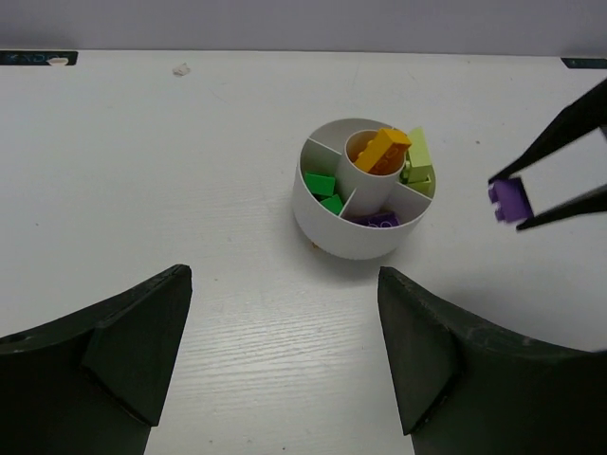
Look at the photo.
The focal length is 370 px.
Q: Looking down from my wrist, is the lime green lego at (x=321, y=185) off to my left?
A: nope
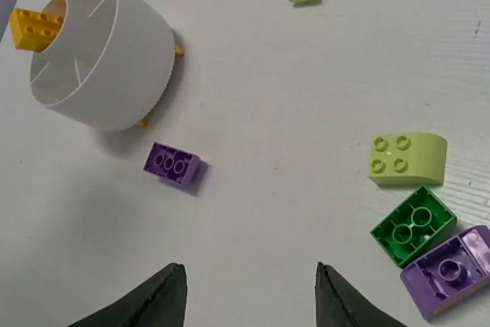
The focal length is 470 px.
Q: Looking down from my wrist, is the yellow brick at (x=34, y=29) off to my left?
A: yep
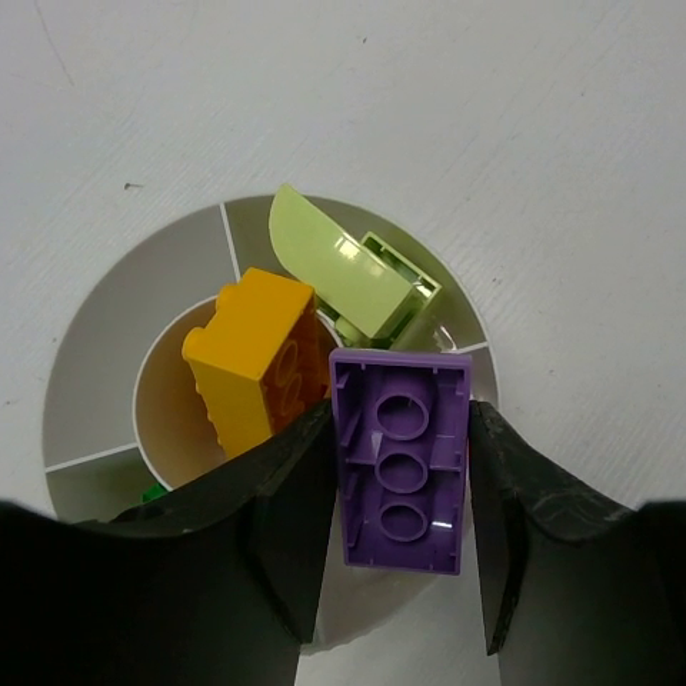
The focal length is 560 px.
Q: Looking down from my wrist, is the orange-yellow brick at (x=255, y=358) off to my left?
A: yep
